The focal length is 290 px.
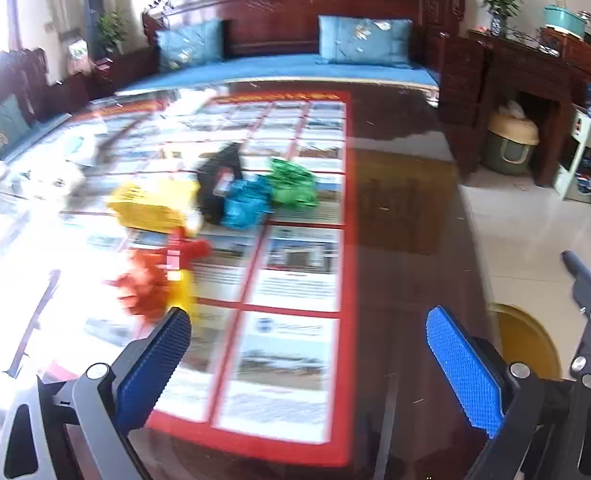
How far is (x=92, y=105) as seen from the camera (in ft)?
3.137

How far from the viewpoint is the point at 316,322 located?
22.4 cm

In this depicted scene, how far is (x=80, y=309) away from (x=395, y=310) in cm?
30.1

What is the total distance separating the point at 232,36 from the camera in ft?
5.023

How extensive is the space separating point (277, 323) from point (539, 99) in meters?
1.782

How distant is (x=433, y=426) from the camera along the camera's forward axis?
0.153 meters

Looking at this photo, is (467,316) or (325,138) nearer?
(467,316)

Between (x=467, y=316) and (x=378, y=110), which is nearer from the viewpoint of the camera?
(x=467, y=316)

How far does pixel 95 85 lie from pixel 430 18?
81.26 inches

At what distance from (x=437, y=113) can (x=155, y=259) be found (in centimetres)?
121.7

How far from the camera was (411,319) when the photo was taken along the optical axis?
0.715 ft

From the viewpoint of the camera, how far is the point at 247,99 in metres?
0.648

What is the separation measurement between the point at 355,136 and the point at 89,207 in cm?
44.0

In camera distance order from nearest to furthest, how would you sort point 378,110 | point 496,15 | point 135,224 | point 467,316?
1. point 467,316
2. point 135,224
3. point 378,110
4. point 496,15

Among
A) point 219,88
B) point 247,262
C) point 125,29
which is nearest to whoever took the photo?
point 247,262

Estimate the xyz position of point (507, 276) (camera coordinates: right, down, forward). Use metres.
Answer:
(0.749, 0.139, 0.842)

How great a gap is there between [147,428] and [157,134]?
21.69 inches

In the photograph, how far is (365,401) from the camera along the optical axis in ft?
0.572

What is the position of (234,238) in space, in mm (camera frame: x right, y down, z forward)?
(-63, -1, 298)

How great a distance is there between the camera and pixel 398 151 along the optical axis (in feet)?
1.376

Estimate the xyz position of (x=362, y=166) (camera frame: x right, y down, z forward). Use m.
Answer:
(0.093, -0.101, 0.389)

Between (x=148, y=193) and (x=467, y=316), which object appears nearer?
(x=467, y=316)

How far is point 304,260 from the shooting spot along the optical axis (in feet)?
0.891
